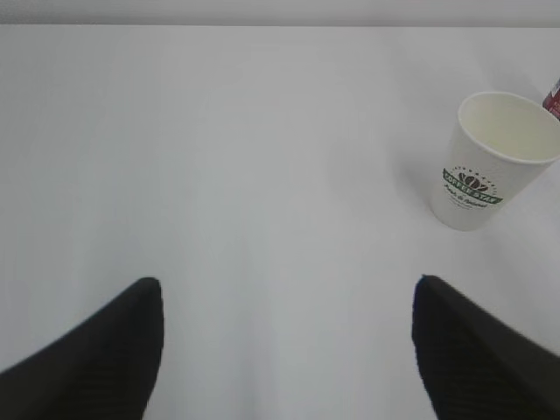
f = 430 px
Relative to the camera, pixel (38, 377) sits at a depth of 7 cm.
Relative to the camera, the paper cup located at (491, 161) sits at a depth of 34 cm.
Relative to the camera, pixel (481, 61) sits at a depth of 61 cm.
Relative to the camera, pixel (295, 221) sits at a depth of 42 cm.
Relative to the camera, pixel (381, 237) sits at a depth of 42 cm.
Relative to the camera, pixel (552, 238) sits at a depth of 43 cm.
